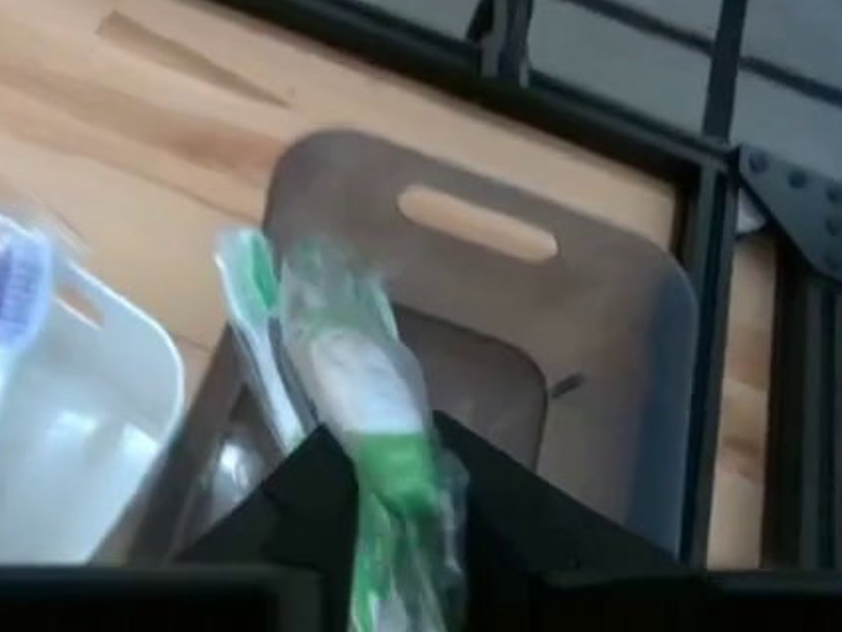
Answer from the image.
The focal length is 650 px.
[request] If the hand keeps moving straight where it points, how far until the fingertips are level with the toothbrush at (16, 300)?
A: 170 mm B: 97 mm C: 55 mm D: 298 mm
[reply] C
[request] Say the move that gets the fingers lined up with the toothbrush at (16, 300).
A: 88 mm left, 6 mm up B: 88 mm right, 6 mm up
[reply] A
